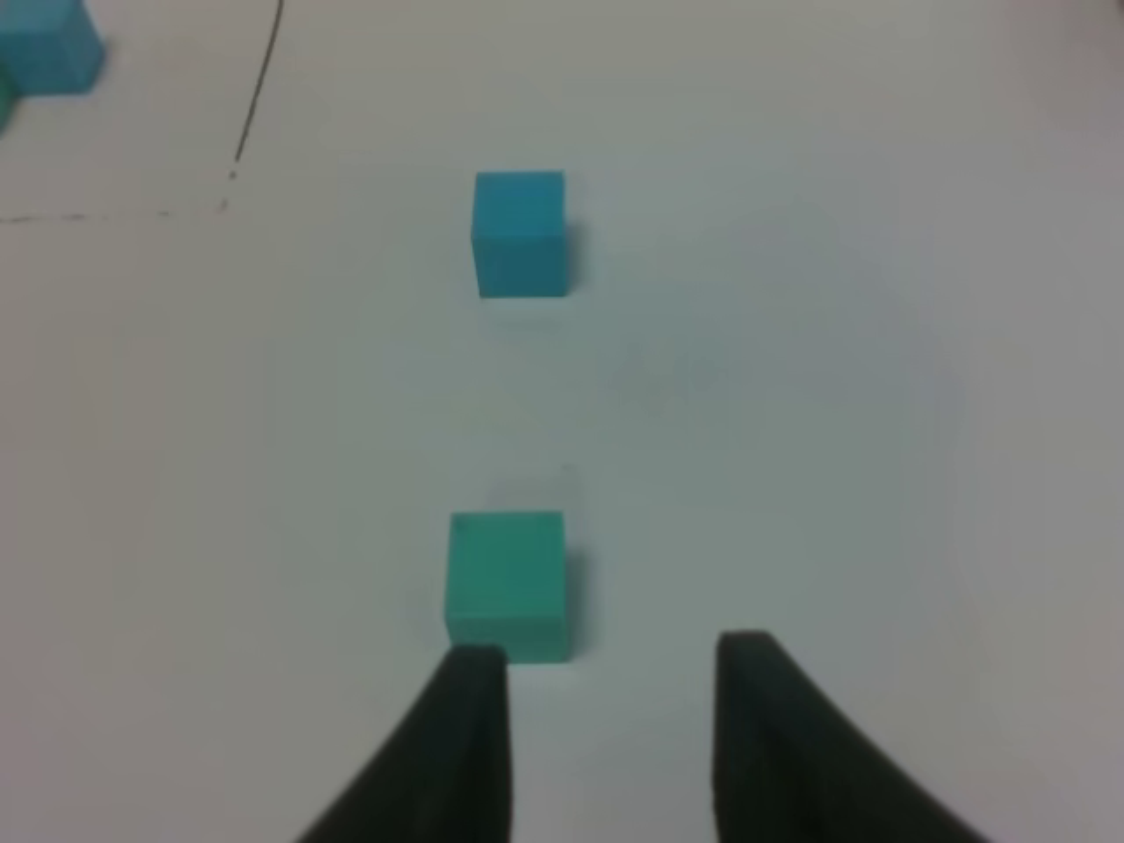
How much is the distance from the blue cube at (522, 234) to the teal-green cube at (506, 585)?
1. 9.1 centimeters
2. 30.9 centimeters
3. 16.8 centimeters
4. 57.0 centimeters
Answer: 3
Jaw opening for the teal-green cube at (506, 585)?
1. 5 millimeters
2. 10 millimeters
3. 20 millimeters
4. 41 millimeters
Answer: 4
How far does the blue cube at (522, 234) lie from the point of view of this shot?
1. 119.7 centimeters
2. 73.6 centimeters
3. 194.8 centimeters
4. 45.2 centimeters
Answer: 4
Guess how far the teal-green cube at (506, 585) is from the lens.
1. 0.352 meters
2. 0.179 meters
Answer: 1
